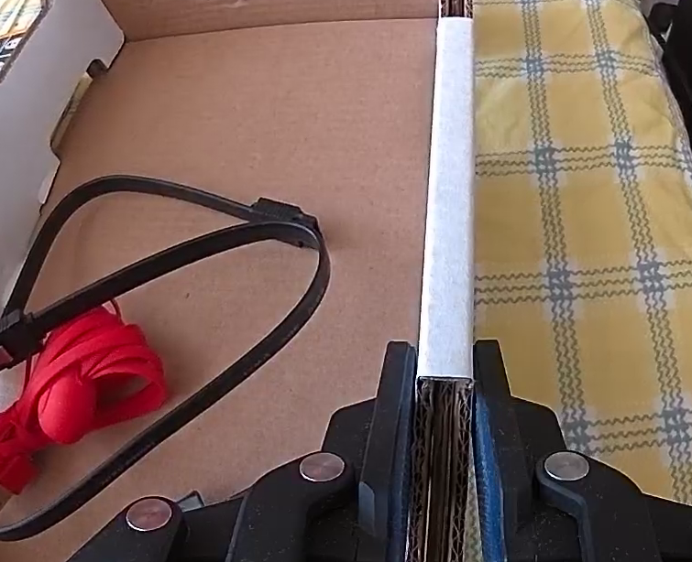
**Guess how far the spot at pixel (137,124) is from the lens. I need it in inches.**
It's roughly 8.8 inches from the lens.

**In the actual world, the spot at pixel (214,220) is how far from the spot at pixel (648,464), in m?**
About 0.159 metres.

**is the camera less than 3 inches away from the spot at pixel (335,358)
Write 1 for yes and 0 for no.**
0

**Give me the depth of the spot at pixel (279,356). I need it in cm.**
Looks like 17.0 centimetres.

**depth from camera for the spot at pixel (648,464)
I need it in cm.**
Somewhere near 13.6 centimetres.

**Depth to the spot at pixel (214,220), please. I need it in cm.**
The spot at pixel (214,220) sits about 19.5 centimetres away.

